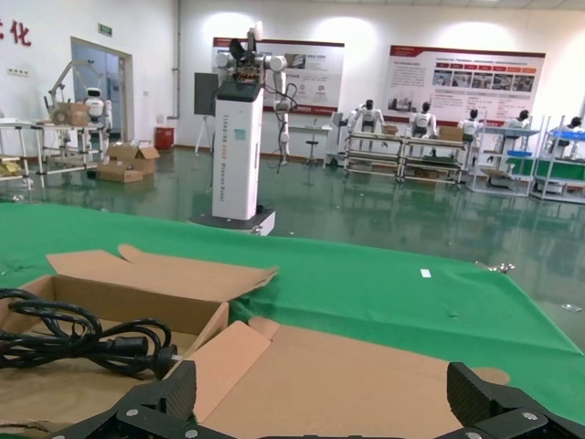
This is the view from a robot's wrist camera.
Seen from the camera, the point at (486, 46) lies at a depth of 18.2 feet.
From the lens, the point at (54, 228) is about 2.6 feet away.
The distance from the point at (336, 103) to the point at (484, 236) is 11.8 feet.
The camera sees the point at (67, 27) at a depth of 16.0 feet.
